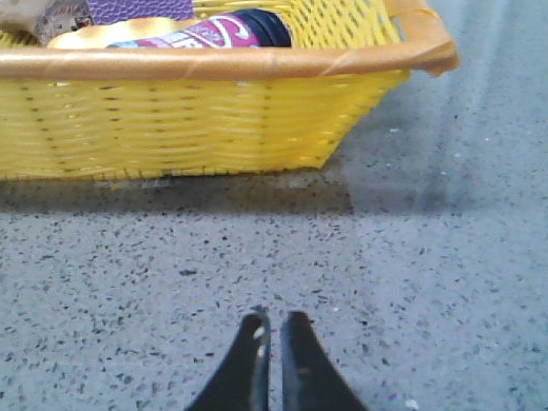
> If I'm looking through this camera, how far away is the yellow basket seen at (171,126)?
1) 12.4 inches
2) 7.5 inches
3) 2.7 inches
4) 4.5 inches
2
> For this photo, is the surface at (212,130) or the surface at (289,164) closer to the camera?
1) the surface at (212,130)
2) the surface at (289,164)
1
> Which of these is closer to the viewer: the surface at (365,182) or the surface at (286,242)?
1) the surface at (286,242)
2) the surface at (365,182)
1
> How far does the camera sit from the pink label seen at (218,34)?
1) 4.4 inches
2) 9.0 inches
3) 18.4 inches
2
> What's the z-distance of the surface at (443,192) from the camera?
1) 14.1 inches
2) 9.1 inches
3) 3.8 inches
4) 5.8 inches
2
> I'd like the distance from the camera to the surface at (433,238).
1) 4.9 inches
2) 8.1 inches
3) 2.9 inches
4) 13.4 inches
2
